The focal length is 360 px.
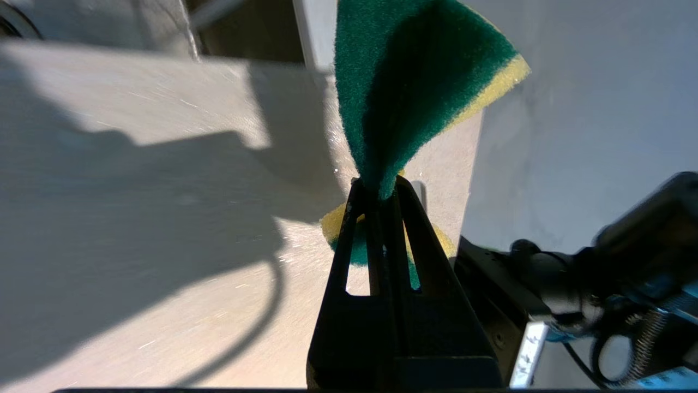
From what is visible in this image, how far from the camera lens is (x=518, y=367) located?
0.626 ft

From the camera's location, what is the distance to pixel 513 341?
0.630 feet

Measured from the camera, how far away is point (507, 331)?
0.645 feet

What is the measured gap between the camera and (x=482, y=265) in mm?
225

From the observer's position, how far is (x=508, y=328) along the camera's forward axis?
19.6cm
